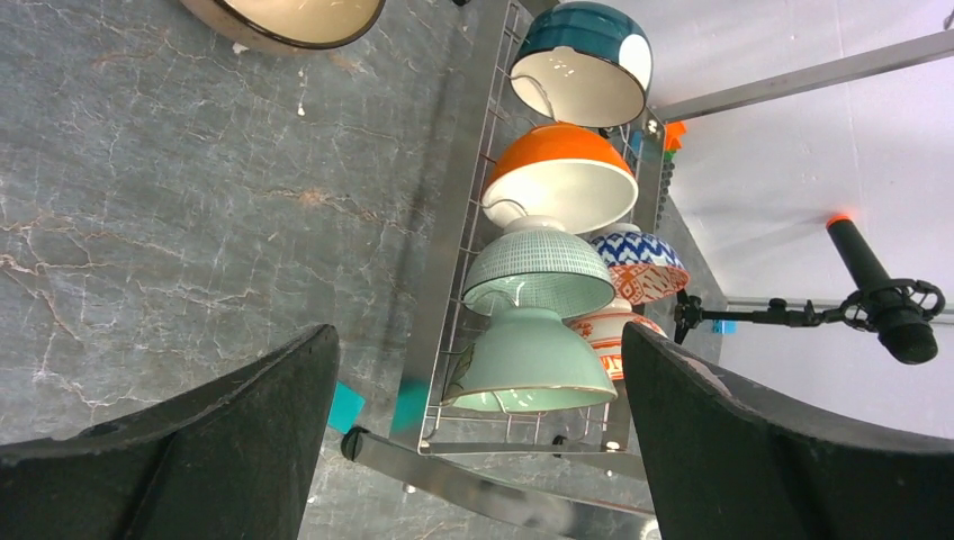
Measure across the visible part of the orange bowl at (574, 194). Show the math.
Actual size ~ 10.3 cm
Edges: (493, 171), (635, 184)
Apparent size = sqrt((635 - 493)**2 + (184 - 171)**2) = 143 px
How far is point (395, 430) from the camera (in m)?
0.31
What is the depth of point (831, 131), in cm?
59.8
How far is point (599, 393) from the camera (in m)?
0.30
